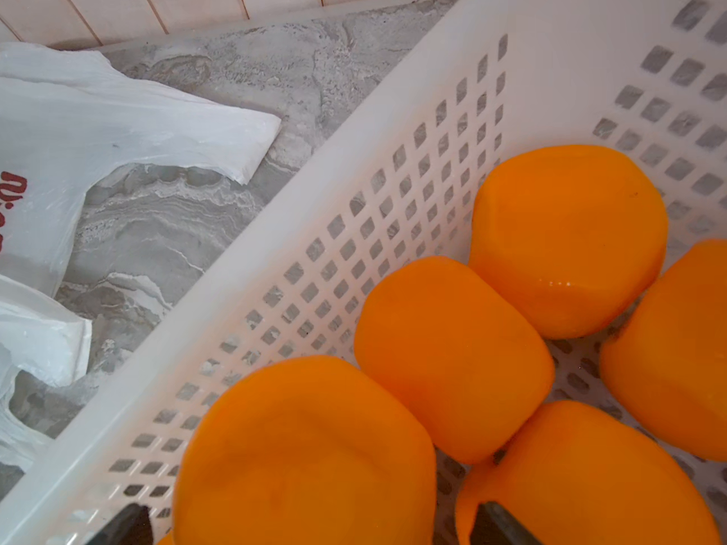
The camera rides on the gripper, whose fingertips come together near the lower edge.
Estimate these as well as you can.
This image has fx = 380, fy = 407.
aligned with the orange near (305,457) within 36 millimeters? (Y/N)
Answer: Y.
